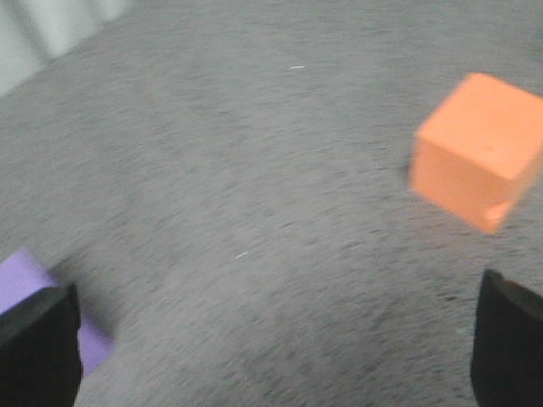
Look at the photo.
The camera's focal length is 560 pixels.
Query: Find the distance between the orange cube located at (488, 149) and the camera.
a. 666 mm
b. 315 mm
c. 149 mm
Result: b
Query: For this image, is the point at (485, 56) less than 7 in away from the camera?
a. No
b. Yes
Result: a
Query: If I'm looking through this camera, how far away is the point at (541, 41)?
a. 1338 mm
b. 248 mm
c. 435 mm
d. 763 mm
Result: c
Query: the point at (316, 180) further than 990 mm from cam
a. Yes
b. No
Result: b
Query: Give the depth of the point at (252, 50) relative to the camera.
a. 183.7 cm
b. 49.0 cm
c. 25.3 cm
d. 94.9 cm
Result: b
